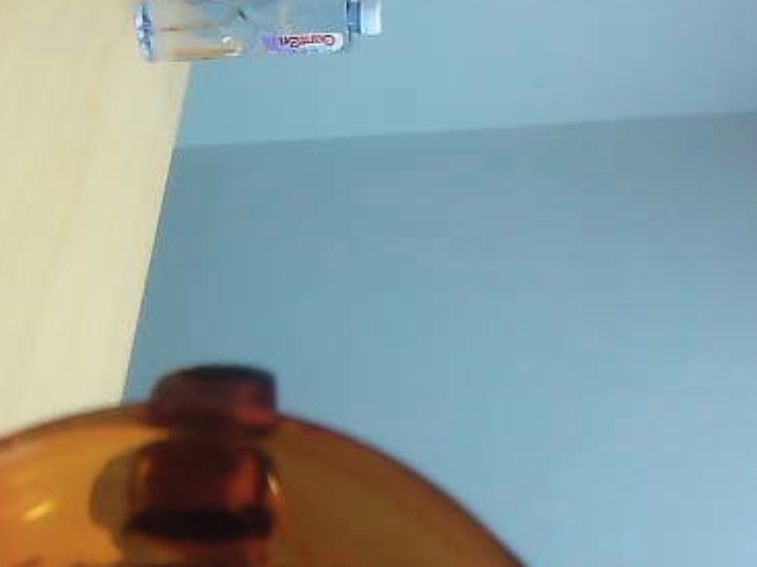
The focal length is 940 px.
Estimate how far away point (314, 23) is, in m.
0.898
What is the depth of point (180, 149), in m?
2.765
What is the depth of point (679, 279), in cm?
228.1
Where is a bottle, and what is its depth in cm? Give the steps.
Pixel: (287, 21)
Edge pixels: (137, 30), (380, 16)
Apparent size = √((380 - 137)² + (30 - 16)²) = 243 px
Real size ≈ 23.9 cm
Depth = focal length × real size / apparent size = 940 × 23.9 / 243 = 92.5 cm
